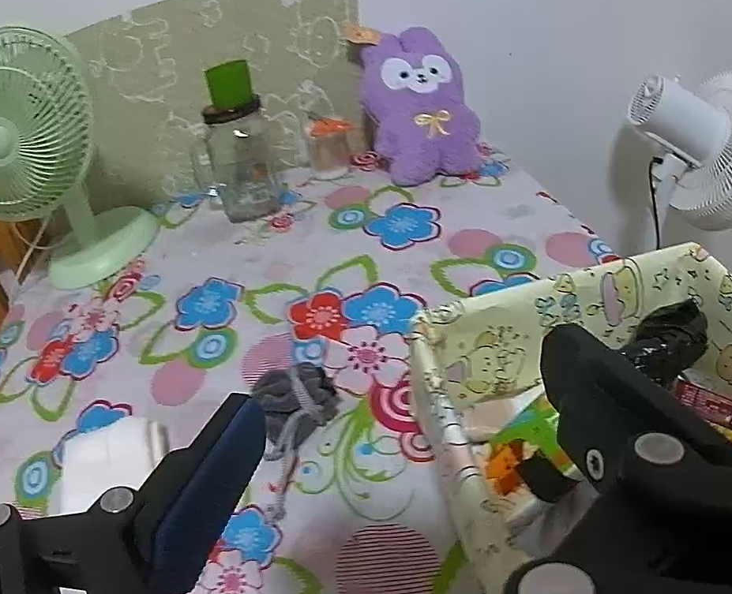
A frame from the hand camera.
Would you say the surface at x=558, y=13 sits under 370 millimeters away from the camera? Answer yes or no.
No
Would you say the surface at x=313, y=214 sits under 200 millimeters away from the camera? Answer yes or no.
No
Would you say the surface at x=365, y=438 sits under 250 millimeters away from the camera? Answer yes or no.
No
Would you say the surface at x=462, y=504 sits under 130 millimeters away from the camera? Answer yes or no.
No
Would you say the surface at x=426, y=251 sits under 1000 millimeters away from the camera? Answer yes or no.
Yes
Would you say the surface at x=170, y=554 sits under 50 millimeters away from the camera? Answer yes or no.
No
